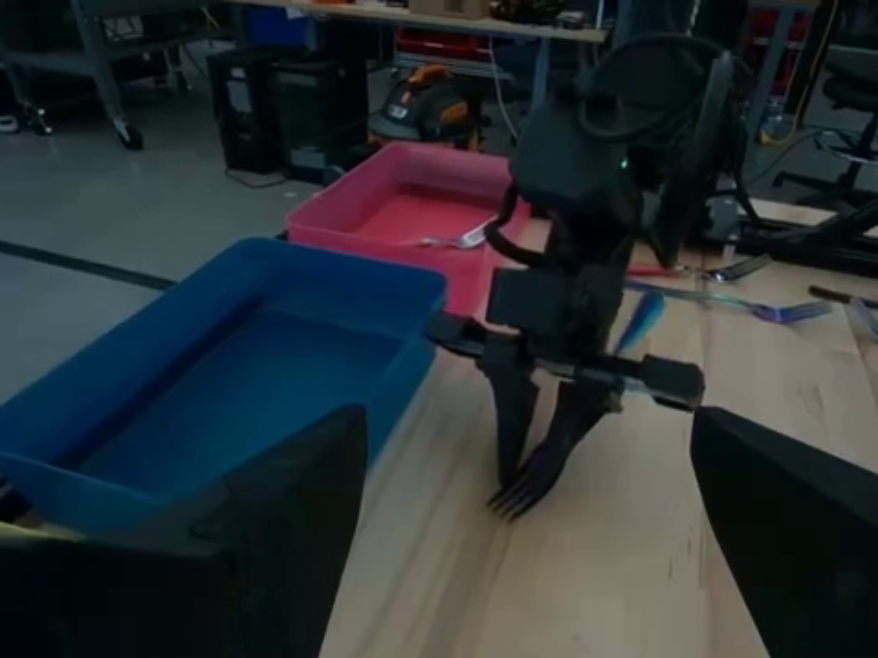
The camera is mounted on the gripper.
The blue-handled fork at pixel <534, 466>: nearer than 400 mm to the end effector's fingertips?
Answer:
yes
